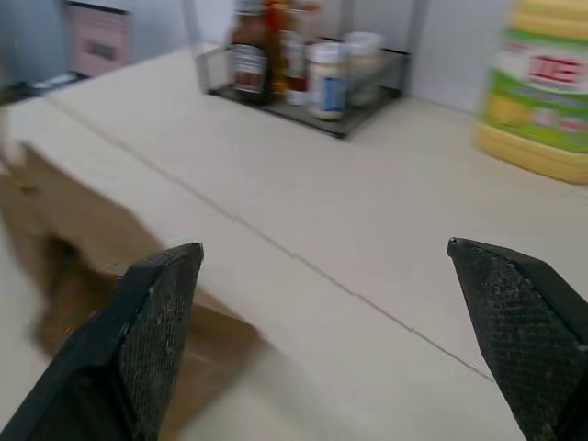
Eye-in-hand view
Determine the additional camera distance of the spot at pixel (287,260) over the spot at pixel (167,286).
0.261 metres

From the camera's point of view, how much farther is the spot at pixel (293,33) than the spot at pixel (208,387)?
0.264 metres

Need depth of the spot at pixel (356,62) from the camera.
0.509 metres

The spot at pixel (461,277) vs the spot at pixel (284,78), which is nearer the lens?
the spot at pixel (461,277)

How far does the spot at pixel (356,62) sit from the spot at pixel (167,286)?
0.507 metres

